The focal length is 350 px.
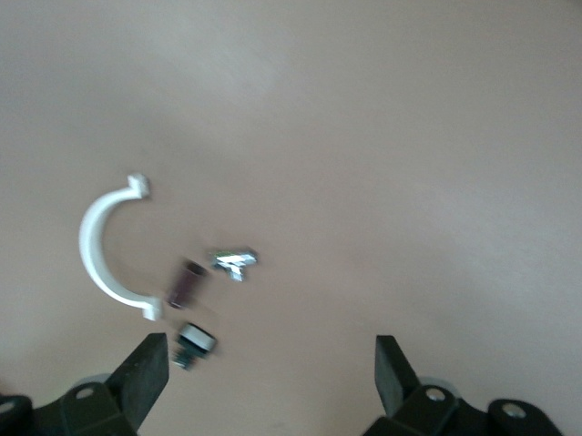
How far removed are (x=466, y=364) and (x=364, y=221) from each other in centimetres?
24.5

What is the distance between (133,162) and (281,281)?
0.257m

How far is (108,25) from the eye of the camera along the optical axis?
44.8 cm

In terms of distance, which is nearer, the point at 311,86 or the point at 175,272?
the point at 311,86

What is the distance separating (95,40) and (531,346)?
2.294 ft

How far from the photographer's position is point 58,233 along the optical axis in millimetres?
502

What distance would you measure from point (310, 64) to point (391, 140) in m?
0.137

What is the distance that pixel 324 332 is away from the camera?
488mm

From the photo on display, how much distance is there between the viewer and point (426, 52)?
16.47 inches

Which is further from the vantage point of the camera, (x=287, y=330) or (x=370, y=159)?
(x=287, y=330)

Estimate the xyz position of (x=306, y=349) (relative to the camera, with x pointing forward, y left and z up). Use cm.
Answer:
(49.5, -2.2, -18.6)

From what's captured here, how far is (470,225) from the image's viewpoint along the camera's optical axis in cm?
44.6

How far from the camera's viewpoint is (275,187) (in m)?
0.461

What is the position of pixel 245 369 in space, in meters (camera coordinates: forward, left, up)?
(0.509, 0.066, -0.220)

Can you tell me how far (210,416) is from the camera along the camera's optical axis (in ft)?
1.731

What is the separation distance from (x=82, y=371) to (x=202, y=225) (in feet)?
1.007

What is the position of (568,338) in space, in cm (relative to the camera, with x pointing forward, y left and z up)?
(45.8, -36.7, -15.9)

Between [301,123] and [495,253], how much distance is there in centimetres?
30.0

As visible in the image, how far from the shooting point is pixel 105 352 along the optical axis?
1.727 ft

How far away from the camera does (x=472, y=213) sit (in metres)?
0.444

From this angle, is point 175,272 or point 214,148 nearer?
point 214,148
